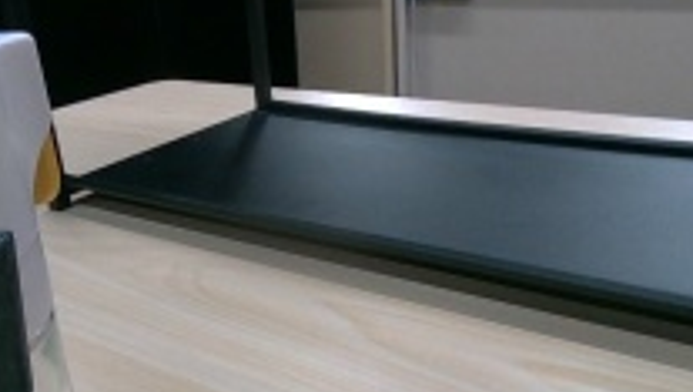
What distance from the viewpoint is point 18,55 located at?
8.8 cm

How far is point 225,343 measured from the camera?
0.741ft

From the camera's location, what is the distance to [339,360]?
214 millimetres

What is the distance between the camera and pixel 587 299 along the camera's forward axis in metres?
0.234

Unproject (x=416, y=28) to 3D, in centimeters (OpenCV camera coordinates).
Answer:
(13.5, -32.8, 144.2)

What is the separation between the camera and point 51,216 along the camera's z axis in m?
0.348

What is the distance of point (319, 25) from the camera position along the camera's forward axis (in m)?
1.513

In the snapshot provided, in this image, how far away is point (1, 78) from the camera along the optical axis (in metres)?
0.084

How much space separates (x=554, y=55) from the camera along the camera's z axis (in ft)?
4.437

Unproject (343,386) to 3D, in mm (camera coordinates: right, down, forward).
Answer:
(-1, 53, 201)

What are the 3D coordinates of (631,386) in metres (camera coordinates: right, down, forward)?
(0.074, 0.050, 0.193)

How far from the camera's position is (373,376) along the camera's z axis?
20.5cm
